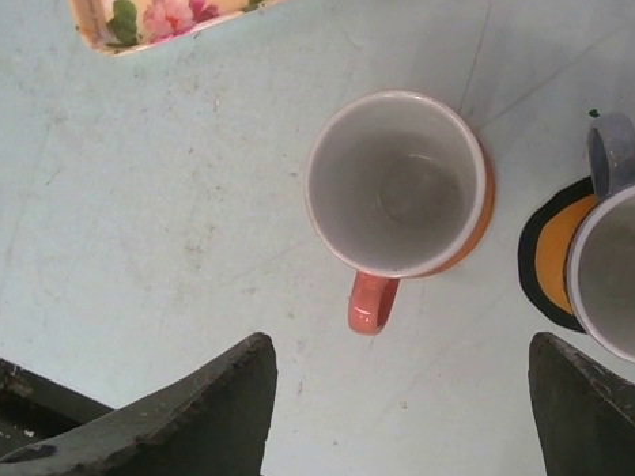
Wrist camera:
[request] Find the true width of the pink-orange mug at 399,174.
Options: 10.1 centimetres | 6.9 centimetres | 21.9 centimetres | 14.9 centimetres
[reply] 6.9 centimetres
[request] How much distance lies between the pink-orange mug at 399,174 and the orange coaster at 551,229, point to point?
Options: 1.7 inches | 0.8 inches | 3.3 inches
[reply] 3.3 inches
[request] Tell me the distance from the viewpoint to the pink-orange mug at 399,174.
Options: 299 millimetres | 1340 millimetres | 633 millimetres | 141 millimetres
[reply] 299 millimetres
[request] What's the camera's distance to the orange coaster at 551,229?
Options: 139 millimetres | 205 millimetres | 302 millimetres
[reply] 302 millimetres
